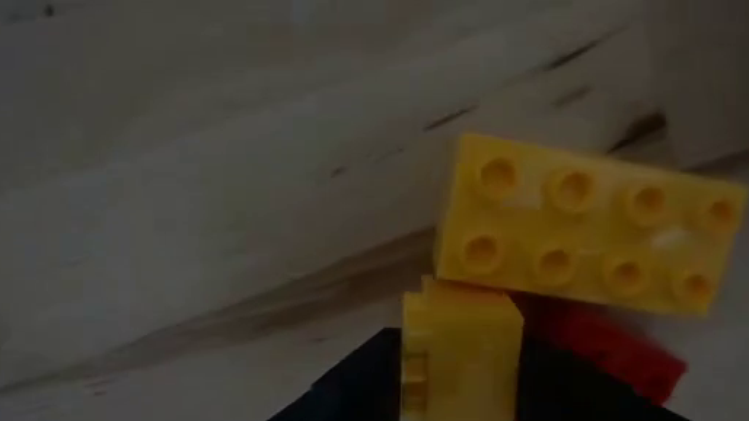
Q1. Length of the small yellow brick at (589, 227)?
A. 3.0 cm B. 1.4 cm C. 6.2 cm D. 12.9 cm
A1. C.

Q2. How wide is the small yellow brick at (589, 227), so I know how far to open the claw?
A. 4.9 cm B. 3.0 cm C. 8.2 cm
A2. B.

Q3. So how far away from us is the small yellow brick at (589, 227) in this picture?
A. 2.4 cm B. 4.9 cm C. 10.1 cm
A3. C.

